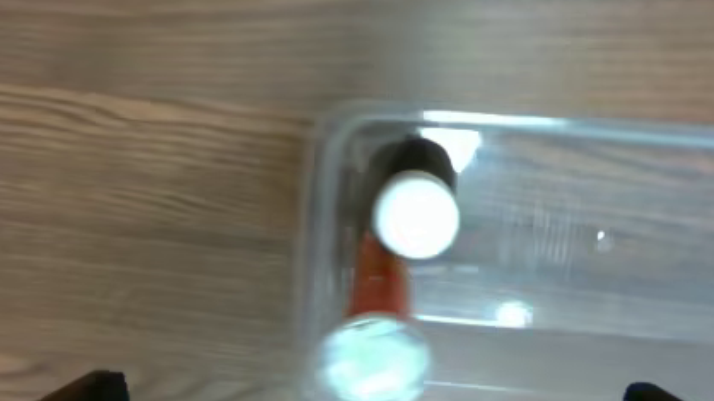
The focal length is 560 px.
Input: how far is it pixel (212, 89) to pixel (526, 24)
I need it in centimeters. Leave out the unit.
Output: 17.2
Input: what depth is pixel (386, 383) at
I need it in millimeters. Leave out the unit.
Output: 174
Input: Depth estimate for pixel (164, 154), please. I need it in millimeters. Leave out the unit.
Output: 311
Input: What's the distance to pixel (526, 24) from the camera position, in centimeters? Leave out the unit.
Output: 29.2
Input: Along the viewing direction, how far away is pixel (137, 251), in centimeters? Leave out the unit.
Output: 32.1
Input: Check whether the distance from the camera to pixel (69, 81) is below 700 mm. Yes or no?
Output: yes
